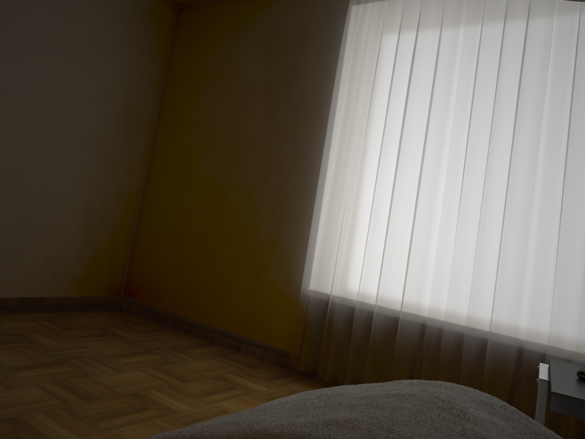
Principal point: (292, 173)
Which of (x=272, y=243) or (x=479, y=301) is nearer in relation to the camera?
(x=479, y=301)

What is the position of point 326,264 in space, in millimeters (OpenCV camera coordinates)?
(191, 507, 2832)

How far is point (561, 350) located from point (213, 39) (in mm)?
3029

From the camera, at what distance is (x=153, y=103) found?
4047 millimetres

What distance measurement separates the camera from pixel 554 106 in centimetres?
230

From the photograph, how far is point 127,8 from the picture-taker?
12.5 feet

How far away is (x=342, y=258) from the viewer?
9.10 feet

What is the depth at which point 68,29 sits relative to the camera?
3439mm

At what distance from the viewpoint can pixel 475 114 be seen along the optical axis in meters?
2.49

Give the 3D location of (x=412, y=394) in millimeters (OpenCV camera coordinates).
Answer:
(233, 430, 983)

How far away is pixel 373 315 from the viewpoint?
2.63m

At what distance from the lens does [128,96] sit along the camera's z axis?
3.85 metres

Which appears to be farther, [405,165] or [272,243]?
[272,243]

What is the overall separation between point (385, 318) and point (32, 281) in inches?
91.6

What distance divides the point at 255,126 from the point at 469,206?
5.16ft

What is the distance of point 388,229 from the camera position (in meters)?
2.62

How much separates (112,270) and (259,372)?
5.34 feet

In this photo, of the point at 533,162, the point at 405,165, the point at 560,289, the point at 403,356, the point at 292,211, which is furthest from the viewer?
the point at 292,211

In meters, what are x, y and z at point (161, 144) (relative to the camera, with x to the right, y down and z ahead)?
(-1.03, -0.23, 3.97)

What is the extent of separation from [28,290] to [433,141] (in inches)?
107

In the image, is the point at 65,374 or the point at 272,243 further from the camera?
the point at 272,243

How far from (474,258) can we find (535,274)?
0.27 m

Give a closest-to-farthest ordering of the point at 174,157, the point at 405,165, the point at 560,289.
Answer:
1. the point at 560,289
2. the point at 405,165
3. the point at 174,157
